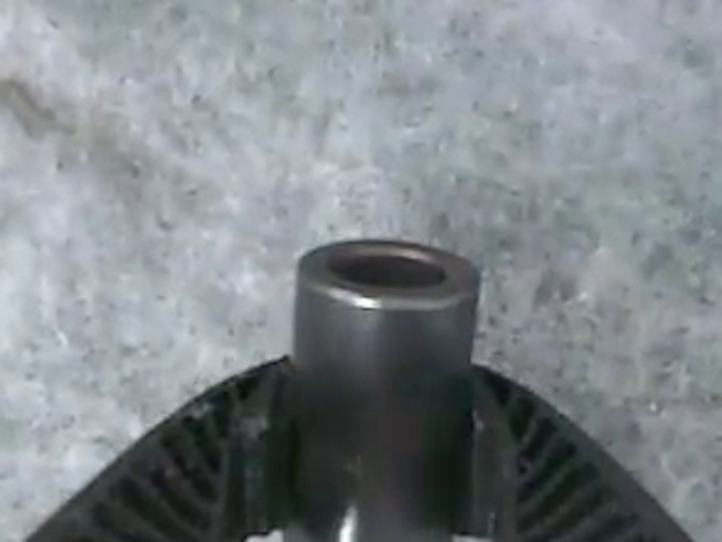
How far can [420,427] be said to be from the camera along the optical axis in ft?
0.376

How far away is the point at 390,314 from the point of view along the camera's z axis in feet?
0.362

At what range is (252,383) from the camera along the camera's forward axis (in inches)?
4.86

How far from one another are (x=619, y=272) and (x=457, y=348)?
33 millimetres

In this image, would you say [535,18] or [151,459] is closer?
[151,459]

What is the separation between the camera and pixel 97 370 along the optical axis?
139mm

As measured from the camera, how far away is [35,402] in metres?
0.139

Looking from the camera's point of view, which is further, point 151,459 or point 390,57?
point 390,57

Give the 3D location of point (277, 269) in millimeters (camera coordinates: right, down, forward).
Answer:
(-10, 0, 138)

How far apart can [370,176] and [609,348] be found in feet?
0.122

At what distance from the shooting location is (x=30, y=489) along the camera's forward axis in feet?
0.460

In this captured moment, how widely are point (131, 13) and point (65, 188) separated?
0.023m

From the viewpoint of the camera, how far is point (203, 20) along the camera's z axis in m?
0.135

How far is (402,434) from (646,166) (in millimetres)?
49

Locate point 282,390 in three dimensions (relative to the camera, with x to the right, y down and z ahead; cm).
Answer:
(-0.8, 1.3, 12.2)

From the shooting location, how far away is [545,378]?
139mm

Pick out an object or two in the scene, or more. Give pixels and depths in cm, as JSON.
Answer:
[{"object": "sleeve", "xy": [385, 368], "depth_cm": 11.2}]
